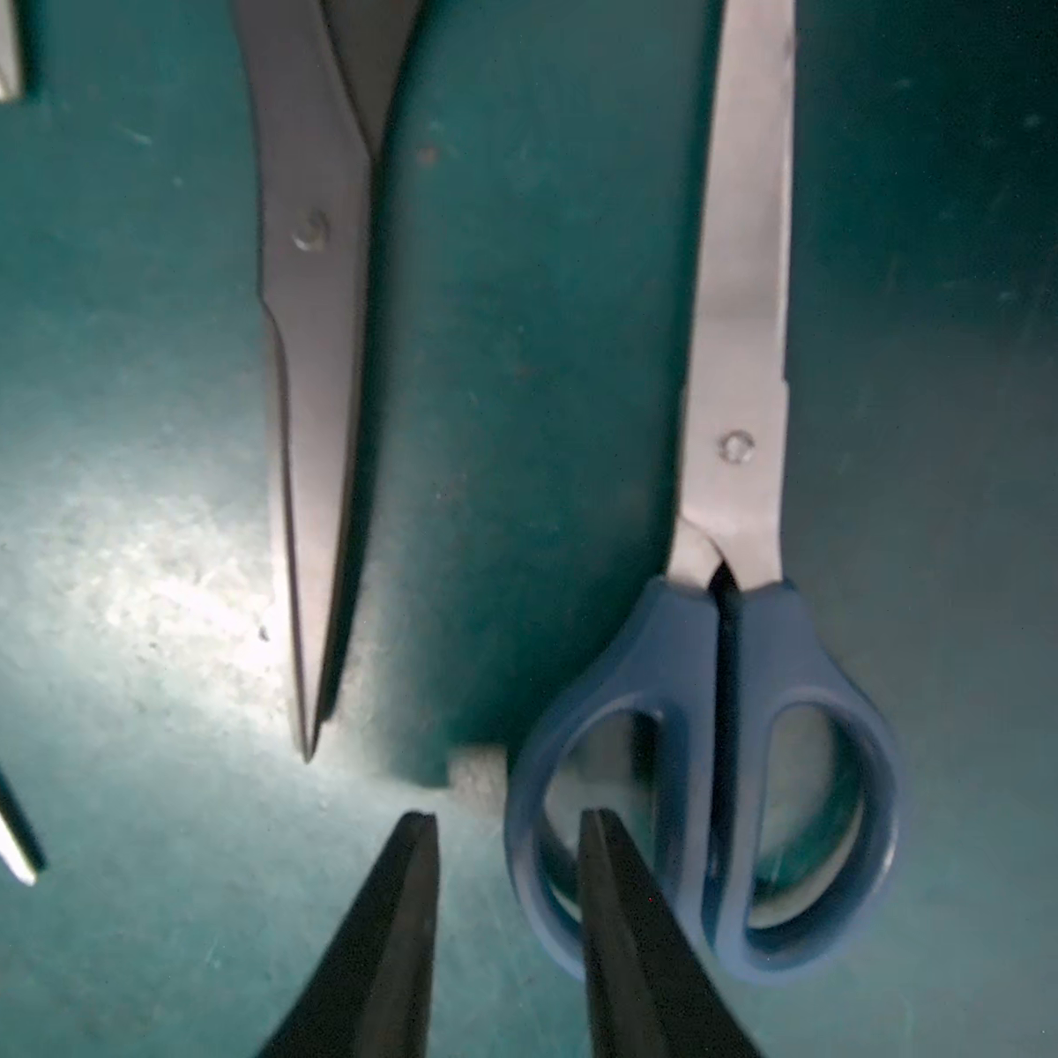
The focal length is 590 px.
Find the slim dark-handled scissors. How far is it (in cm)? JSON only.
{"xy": [713, 692], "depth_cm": 9.4}
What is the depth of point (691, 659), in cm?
9.2
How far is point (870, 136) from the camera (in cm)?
8.5
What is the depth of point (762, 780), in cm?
9.7
